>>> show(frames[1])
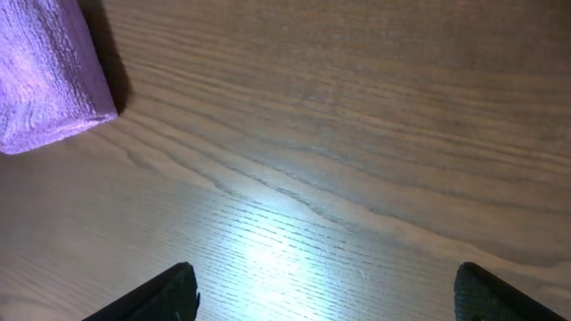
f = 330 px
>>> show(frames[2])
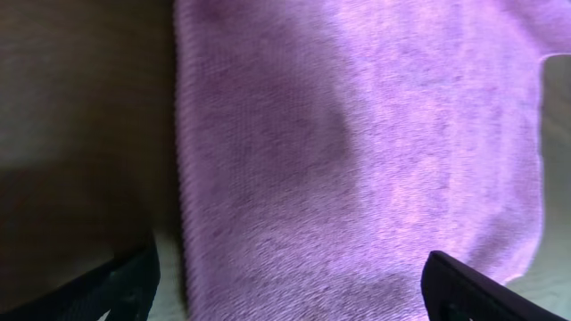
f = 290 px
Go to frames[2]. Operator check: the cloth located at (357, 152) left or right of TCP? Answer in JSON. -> {"result": "right"}
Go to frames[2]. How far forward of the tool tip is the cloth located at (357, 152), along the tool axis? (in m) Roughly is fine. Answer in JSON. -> {"result_m": 0.06}
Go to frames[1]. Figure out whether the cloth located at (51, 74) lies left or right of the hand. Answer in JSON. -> {"result": "left"}
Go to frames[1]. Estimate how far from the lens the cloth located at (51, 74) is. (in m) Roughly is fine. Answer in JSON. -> {"result_m": 0.25}
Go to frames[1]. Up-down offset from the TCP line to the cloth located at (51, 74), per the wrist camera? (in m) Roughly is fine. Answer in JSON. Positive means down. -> {"down_m": -0.03}
